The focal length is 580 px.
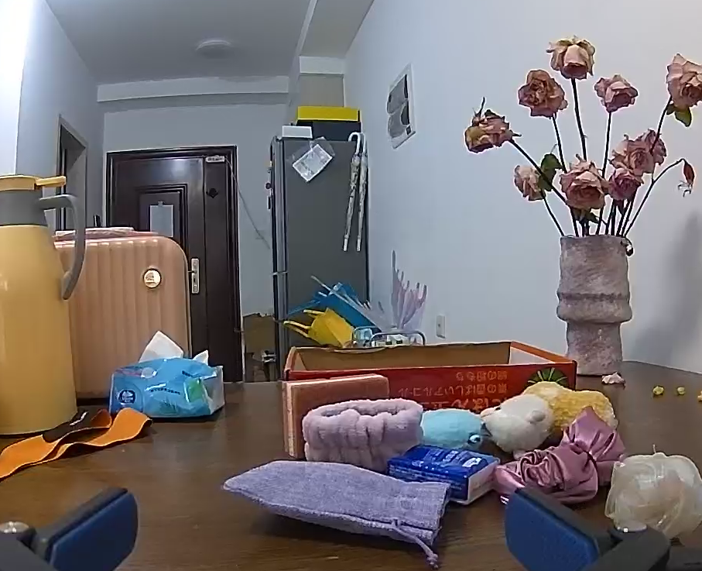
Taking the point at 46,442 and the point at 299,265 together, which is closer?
the point at 46,442

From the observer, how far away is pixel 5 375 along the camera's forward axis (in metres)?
0.57

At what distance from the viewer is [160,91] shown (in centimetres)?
463.7

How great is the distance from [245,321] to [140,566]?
185.44 inches

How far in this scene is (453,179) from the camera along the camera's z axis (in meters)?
2.16

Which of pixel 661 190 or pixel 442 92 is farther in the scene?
pixel 442 92

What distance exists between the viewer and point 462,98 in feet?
6.60

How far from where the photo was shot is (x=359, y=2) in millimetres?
3179

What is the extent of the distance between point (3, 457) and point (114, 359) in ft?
0.94

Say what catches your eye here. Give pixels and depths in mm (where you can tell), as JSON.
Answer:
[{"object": "table", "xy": [186, 569], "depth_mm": 299}, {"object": "purple pouch", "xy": [337, 500], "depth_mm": 344}, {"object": "red cardboard box", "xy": [450, 368]}]

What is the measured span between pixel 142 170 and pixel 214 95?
0.92 m

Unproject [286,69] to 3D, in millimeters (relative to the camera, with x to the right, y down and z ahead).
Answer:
(-520, -1828, 4621)

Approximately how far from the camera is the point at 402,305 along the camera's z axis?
2817mm

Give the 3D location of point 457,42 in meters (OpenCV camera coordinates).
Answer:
(0.399, -0.915, 2.011)

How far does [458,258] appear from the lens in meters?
2.15

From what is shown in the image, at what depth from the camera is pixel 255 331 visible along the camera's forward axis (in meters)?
4.77

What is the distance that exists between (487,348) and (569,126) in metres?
0.80

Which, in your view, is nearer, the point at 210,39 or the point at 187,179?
the point at 210,39
